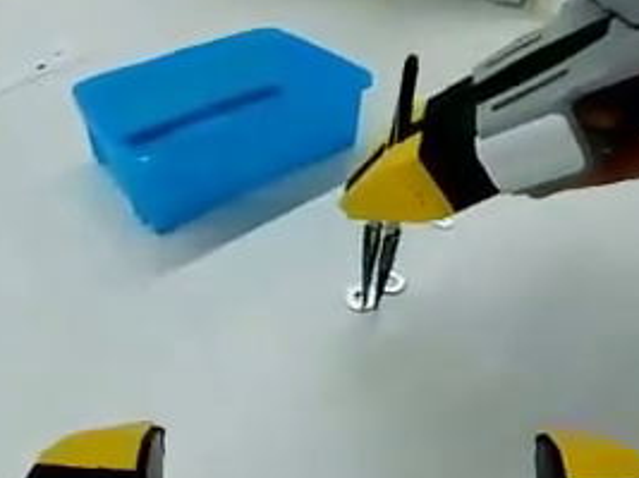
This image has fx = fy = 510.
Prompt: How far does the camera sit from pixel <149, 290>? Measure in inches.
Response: Approximately 9.7in.

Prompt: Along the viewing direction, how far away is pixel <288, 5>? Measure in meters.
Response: 0.565m from the camera.

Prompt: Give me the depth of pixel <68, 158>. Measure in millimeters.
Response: About 327mm.

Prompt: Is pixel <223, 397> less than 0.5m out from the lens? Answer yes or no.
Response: Yes.

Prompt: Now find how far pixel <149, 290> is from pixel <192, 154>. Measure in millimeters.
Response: 74mm or so.

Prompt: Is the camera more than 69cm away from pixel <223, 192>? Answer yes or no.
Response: No.

